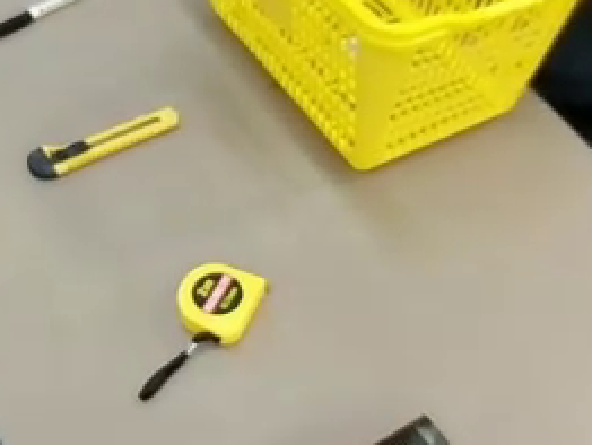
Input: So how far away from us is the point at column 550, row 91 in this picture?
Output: 0.94 m, roughly.
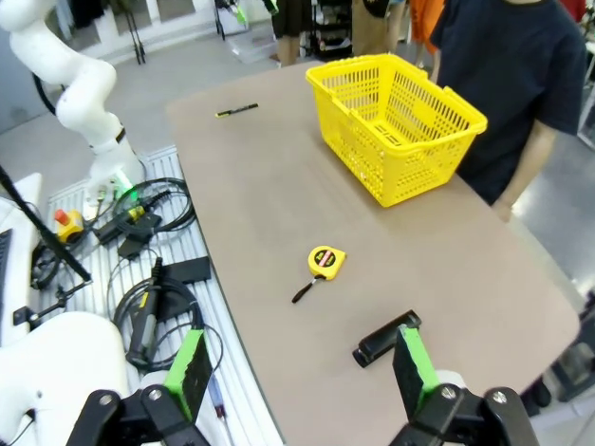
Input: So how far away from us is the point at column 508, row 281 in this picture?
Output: 0.58 m, roughly.
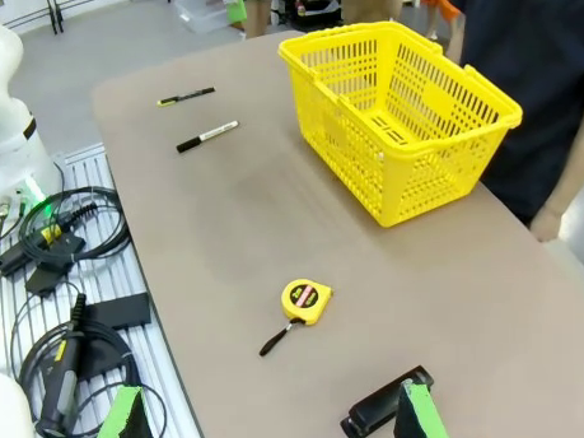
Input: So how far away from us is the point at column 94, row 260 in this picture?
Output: 0.86 m, roughly.
